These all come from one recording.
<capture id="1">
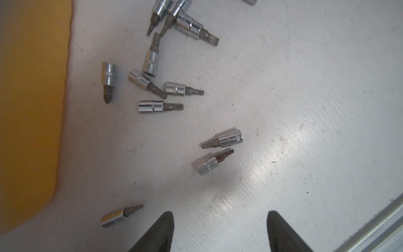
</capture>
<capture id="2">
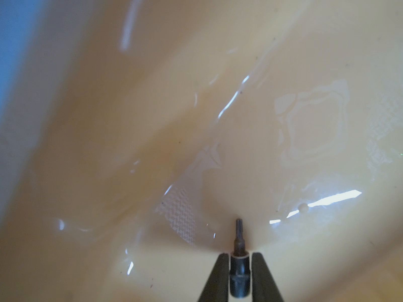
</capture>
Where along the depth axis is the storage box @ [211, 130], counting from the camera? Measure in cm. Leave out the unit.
8.3
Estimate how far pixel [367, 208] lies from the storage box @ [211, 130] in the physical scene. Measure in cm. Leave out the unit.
9.6
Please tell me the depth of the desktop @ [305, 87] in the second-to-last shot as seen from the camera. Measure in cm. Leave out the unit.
13.1
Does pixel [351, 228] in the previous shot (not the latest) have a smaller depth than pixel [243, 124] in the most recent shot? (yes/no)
No
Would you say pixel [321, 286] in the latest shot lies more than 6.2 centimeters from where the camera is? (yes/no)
Yes
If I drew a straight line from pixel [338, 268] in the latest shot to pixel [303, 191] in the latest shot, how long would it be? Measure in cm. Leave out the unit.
6.1
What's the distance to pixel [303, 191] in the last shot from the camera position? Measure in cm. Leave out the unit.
8.6
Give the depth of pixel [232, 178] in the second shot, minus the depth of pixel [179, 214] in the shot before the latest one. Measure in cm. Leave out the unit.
-4.7
